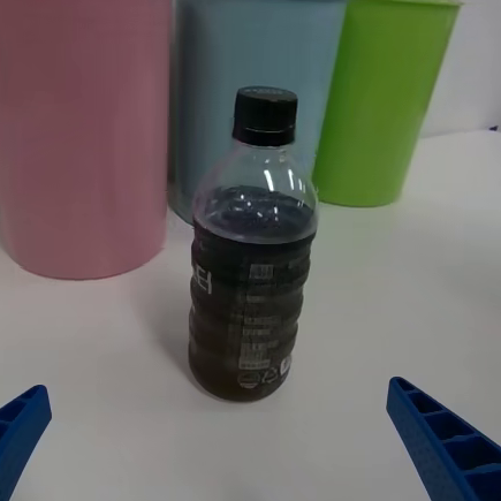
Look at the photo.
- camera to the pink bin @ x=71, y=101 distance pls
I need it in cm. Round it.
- 30 cm
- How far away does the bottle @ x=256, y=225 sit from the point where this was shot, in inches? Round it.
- 9 in
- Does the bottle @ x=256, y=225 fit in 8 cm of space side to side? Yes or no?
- Yes
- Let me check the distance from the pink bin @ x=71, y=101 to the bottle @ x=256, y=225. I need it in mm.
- 169 mm
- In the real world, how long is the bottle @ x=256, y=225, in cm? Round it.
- 18 cm
